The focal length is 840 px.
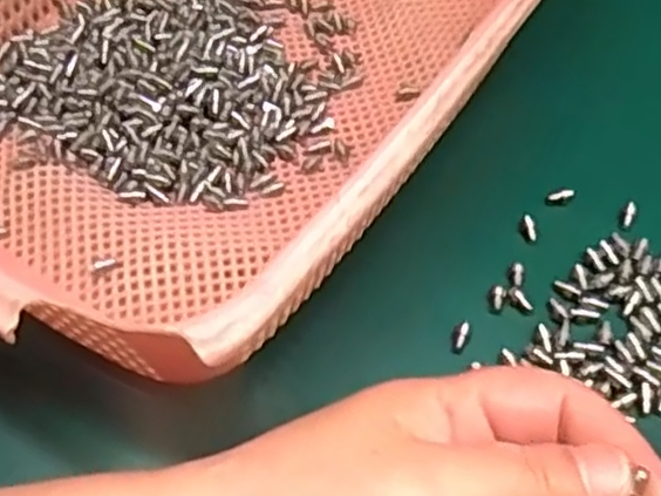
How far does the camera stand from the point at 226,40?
0.356m

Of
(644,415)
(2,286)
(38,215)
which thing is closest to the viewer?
(2,286)

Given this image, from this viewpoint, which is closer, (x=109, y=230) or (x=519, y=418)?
(x=519, y=418)

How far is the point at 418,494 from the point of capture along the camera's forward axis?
0.620ft

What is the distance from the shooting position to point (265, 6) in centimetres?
37.8

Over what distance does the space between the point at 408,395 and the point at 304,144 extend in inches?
5.59

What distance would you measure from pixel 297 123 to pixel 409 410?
0.511ft

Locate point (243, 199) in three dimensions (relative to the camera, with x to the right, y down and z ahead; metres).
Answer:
(-0.034, -0.019, 0.318)

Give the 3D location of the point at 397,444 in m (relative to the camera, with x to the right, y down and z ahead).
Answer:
(0.015, 0.045, 0.196)

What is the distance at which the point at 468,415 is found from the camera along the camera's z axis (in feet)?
0.716

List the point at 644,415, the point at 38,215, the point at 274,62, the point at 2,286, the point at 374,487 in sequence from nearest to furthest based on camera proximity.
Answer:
the point at 374,487
the point at 2,286
the point at 644,415
the point at 38,215
the point at 274,62

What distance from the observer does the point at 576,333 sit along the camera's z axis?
0.291 meters

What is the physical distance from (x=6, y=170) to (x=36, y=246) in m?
0.039

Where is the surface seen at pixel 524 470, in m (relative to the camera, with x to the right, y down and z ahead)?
(0.043, 0.050, 0.193)

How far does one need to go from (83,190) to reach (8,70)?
0.070 m

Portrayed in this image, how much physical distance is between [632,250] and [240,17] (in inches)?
7.54

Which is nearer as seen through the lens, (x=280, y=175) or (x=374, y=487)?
(x=374, y=487)

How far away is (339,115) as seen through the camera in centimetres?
34.2

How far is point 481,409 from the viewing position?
0.219 m

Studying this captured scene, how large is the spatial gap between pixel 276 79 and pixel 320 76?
0.020 meters

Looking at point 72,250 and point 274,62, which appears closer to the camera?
point 72,250

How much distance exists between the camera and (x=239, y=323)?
208 mm

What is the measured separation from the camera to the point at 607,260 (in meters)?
0.307
